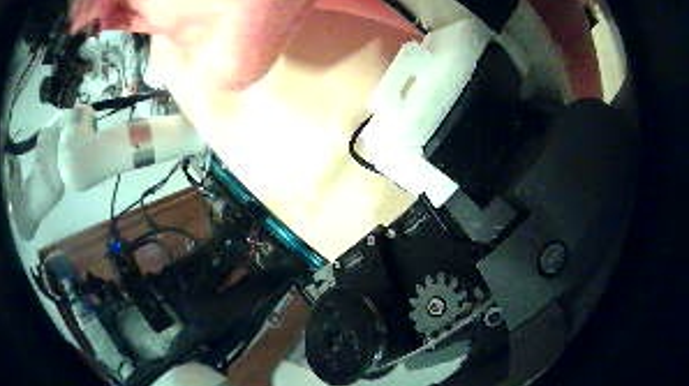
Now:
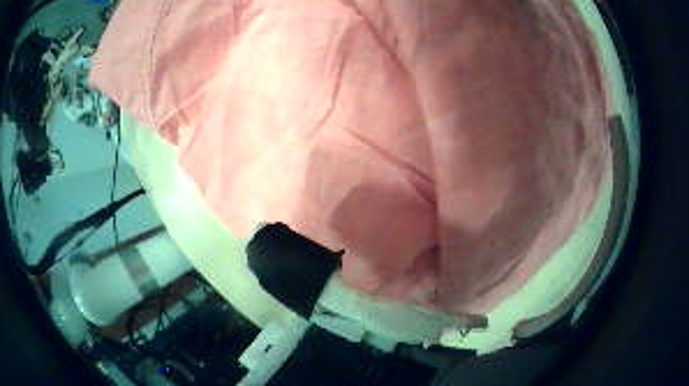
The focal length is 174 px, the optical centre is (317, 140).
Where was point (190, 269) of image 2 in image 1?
[192, 145]
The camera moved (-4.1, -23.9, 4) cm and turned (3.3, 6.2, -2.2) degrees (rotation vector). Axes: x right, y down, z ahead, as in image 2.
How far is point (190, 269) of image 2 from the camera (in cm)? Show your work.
In image 1: (192, 145)
Lens distortion: too large to triangulate
Depth ~ 24.3 cm
